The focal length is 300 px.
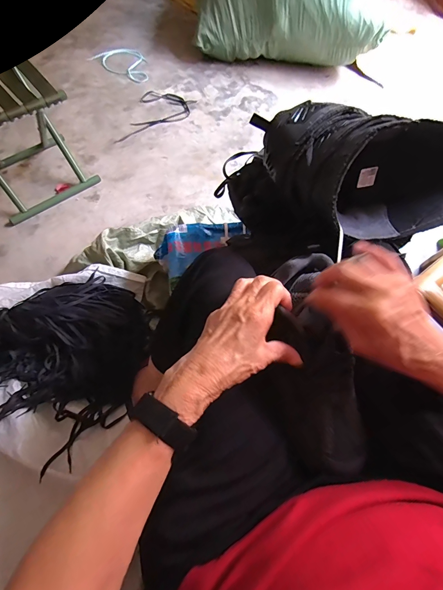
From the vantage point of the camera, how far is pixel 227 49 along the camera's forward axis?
1.303 metres

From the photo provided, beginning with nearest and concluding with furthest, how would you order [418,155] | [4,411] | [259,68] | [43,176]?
[418,155] → [4,411] → [43,176] → [259,68]

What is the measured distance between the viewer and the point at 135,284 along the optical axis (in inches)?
32.58

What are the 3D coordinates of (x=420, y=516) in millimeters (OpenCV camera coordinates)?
(162, 181, 248)

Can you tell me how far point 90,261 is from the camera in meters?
0.809

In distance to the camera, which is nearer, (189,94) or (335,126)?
(335,126)

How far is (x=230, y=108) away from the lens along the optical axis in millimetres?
1246

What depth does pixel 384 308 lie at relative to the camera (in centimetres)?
27.1

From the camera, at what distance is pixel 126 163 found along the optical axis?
1083 millimetres

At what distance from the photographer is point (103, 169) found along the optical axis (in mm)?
1067

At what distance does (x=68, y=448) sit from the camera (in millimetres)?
646

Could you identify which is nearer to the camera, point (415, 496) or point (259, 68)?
point (415, 496)

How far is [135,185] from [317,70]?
3.334 feet

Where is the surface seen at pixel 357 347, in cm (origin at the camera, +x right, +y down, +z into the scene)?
(13.4, 5.2, 30.0)

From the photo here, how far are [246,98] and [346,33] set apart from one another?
439 millimetres

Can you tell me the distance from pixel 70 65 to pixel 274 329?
1562mm

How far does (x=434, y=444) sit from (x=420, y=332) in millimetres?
142

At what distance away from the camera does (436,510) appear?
0.257 meters

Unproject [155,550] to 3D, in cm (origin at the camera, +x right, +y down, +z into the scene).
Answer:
(-6.5, 25.2, 30.0)

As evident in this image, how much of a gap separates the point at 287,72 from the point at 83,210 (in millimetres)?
1107

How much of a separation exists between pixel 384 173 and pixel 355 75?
1311 mm

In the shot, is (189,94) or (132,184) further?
(189,94)

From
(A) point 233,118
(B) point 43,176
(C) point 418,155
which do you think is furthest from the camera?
(A) point 233,118
